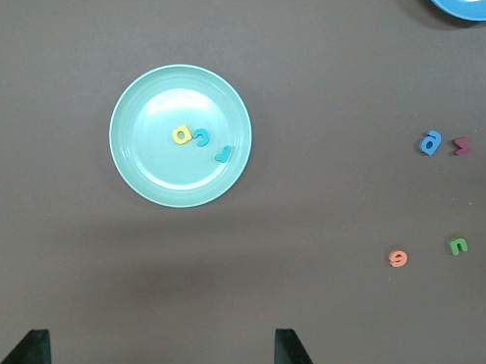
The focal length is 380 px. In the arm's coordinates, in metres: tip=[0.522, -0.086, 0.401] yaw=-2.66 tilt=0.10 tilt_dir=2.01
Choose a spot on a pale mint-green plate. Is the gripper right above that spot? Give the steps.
Pale mint-green plate: pixel (172, 174)
Spot straight below the gripper: (181, 184)
Gap right in the picture ≈ -0.014 m
Gap up in the picture ≈ 0.015 m
Picture right, in the arm's axes = (cos(yaw), sin(yaw)) = (cos(-2.66), sin(-2.66)) = (-0.886, -0.463)
Picture up, in the arm's axes = (-sin(yaw), cos(yaw)) = (0.463, -0.886)
Move = gap right * picture right + gap up * picture up = -0.014 * (-0.886, -0.463) + 0.015 * (0.463, -0.886) = (0.019, -0.007) m
New position = tip + move = (0.522, -0.086) + (0.019, -0.007) = (0.541, -0.093) m
Length of the move = sqrt(0.019^2 + (-0.007)^2) = 0.02025 m
Lined up (within 0.02 m)? 0.02025 >= 0.02, so no
